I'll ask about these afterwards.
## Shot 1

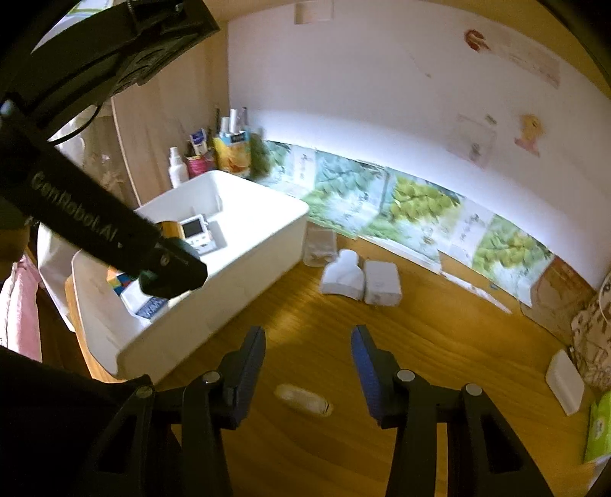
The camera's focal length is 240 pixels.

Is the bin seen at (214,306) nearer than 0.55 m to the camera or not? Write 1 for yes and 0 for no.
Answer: 1
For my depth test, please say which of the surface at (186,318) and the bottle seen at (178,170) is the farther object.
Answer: the bottle seen at (178,170)
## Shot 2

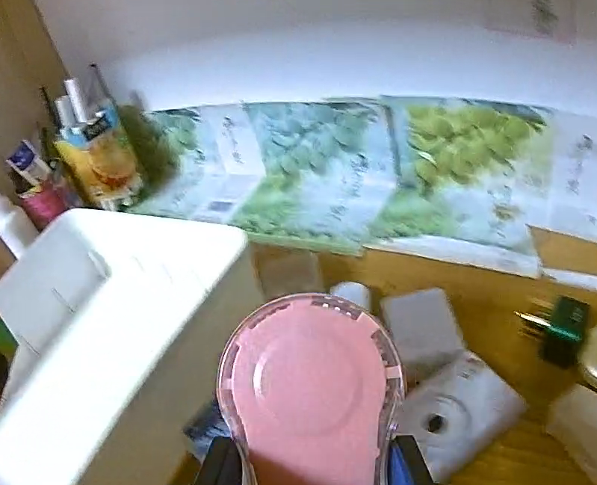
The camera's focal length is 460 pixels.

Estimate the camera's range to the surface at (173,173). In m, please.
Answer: 0.597 m
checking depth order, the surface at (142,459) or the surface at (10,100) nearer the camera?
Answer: the surface at (142,459)
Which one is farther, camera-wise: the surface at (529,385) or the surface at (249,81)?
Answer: the surface at (249,81)
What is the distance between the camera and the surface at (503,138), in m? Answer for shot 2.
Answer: 0.374 m
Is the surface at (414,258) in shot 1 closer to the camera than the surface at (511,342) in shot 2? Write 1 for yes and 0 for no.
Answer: 0
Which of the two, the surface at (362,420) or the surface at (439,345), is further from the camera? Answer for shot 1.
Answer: the surface at (439,345)
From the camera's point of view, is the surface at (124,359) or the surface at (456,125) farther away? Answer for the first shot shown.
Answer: the surface at (456,125)
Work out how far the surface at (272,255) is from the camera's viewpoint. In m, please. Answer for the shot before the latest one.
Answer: 0.273 m
